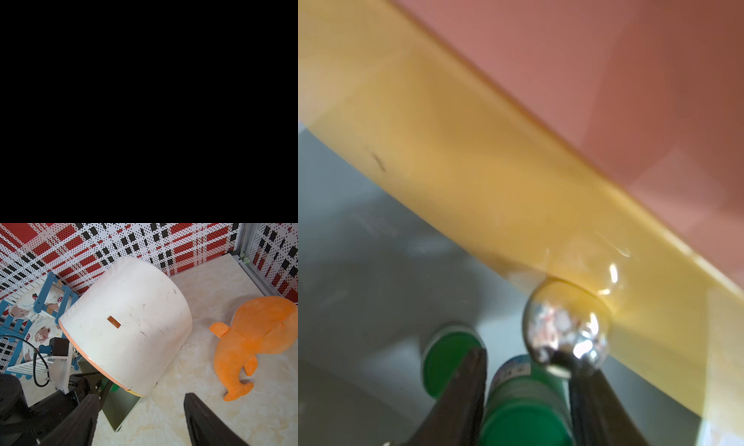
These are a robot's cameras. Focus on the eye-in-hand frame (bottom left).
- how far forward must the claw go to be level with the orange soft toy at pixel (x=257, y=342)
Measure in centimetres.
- Around 15.5 cm forward.
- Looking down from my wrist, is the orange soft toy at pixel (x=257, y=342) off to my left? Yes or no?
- no
